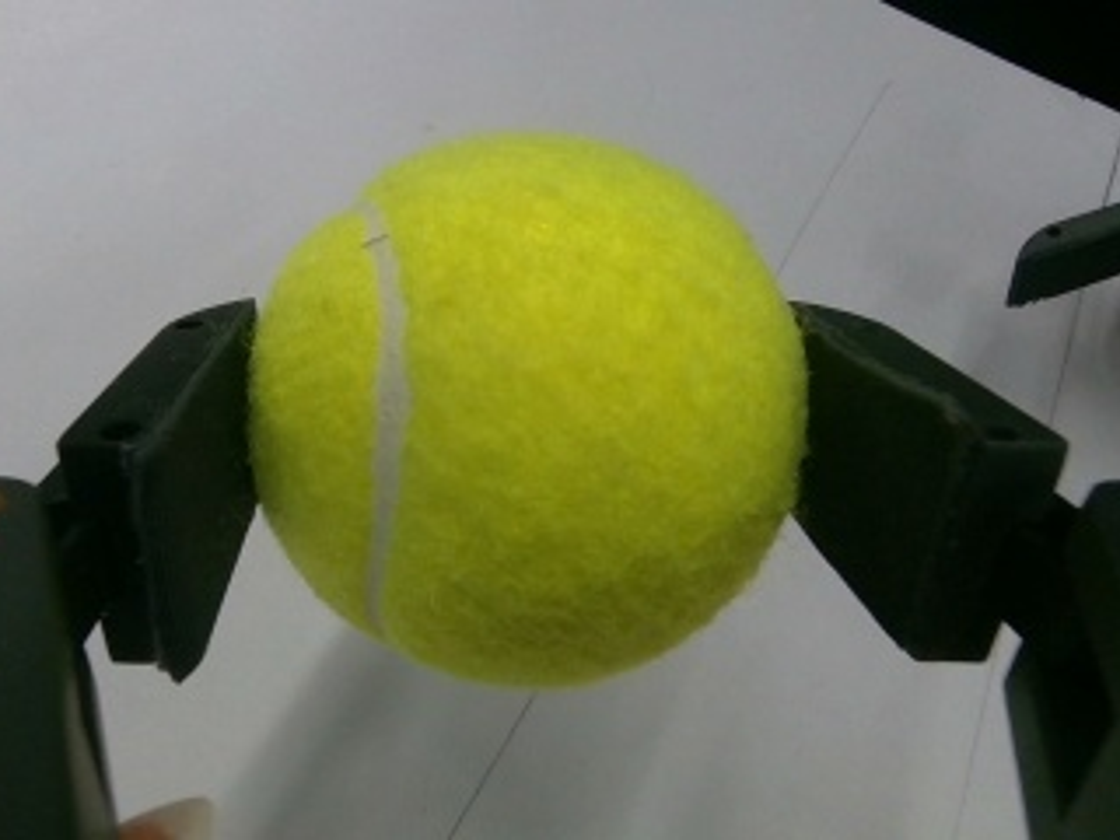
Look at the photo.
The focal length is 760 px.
Q: the fuzzy yellow-green tennis ball how wide
Reply in plain English.
A: The width of the fuzzy yellow-green tennis ball is 2.6 in.
Q: Let me know the depth of the fuzzy yellow-green tennis ball. Reply in plain English.
A: The z-distance from the camera to the fuzzy yellow-green tennis ball is 3.1 in.
